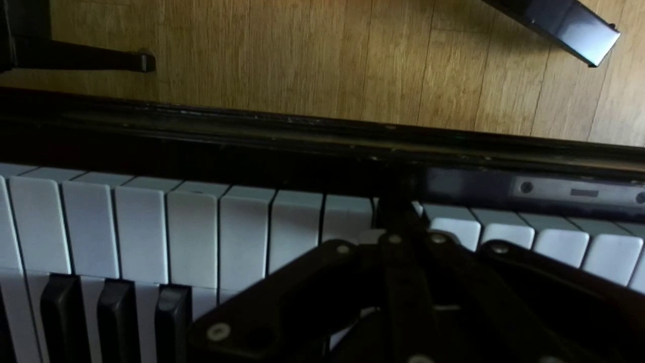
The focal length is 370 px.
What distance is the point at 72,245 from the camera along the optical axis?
17.2cm

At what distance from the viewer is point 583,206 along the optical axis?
0.178m

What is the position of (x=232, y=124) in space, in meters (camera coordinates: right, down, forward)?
(-0.050, -0.031, 0.198)

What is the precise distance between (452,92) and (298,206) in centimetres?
79.8

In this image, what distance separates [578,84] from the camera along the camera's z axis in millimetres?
847

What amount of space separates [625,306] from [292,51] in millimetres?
843

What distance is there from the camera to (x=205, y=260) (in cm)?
17.2

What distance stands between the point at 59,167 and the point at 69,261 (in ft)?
0.150

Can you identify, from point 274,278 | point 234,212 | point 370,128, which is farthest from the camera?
point 370,128

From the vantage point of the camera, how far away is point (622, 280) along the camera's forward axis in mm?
167

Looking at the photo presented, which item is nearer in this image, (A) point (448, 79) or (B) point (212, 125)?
(B) point (212, 125)

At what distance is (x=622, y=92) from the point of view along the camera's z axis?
849 mm

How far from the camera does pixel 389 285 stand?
9.5 centimetres

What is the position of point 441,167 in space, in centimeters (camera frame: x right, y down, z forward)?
(5.5, -0.7, 17.4)

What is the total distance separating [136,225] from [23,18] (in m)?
0.536

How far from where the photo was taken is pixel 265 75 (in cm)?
86.8

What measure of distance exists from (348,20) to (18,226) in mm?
788

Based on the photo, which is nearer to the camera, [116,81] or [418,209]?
[418,209]

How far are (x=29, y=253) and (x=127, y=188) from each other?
0.061 m

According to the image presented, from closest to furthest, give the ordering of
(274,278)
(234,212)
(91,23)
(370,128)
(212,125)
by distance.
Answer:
(274,278) → (234,212) → (212,125) → (370,128) → (91,23)

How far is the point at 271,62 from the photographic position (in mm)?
860

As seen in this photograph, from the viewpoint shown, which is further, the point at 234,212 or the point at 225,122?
the point at 225,122

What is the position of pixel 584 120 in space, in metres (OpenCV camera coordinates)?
(0.610, -0.147, 0.870)
